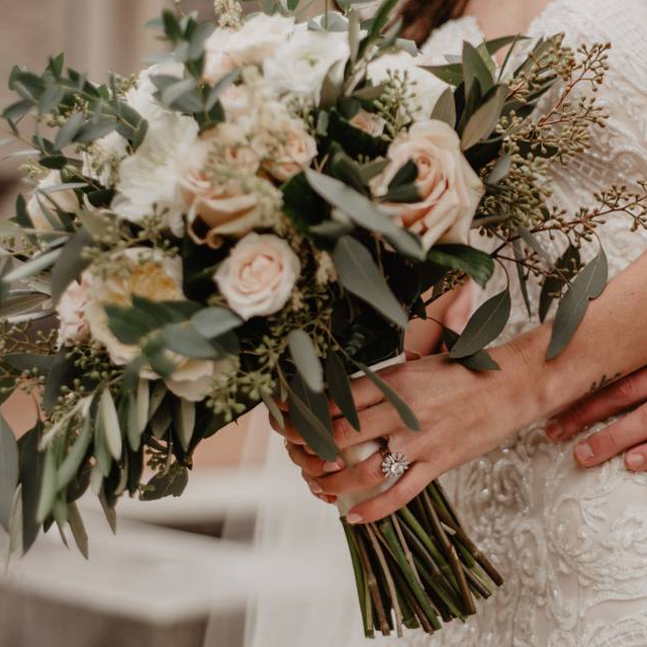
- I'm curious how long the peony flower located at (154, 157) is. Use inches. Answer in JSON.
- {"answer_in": 3}
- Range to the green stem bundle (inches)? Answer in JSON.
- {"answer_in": 31}
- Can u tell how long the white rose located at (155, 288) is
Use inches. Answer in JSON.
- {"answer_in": 3}
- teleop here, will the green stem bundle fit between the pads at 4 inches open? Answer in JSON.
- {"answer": true}
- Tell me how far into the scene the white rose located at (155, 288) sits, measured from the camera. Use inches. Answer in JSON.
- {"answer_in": 27}
